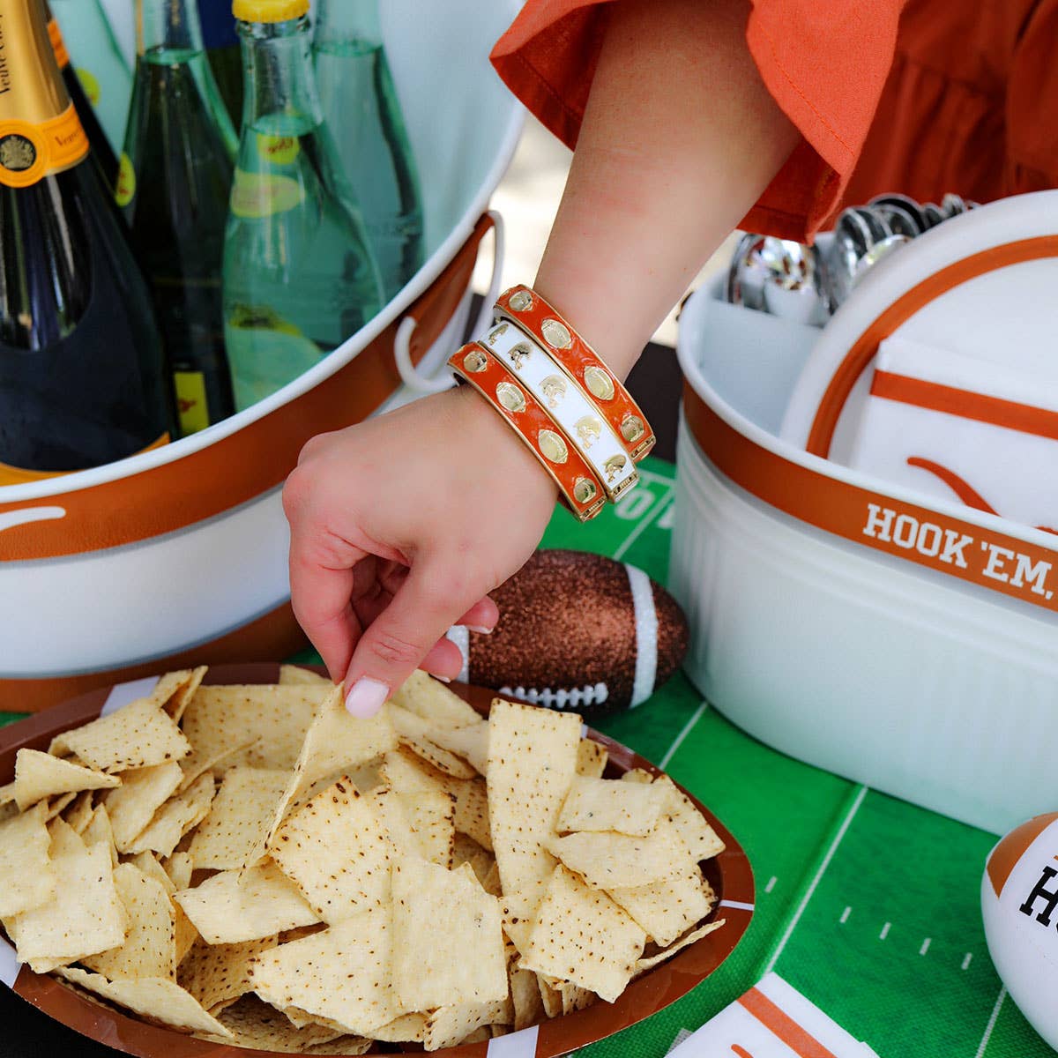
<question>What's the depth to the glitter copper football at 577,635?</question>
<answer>65.0 centimeters.</answer>
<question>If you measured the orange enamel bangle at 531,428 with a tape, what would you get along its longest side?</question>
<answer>6.2 centimeters.</answer>
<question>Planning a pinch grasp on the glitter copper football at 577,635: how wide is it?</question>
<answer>6.3 centimeters.</answer>
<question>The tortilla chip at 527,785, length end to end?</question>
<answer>6.1 centimeters.</answer>
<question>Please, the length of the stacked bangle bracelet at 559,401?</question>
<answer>6.6 centimeters.</answer>
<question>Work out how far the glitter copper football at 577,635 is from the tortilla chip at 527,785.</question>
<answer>9.2 centimeters.</answer>
